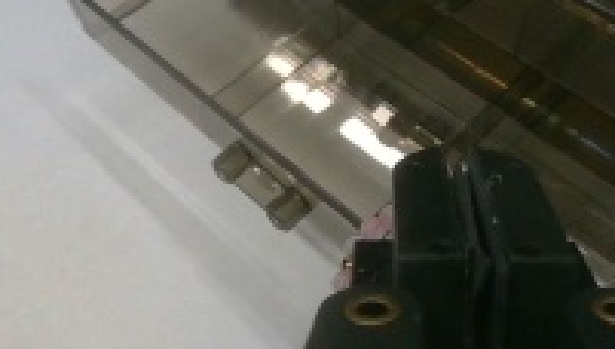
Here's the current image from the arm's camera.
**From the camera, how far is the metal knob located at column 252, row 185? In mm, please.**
212

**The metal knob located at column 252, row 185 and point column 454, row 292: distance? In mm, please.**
139

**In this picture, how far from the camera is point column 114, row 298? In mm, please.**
243

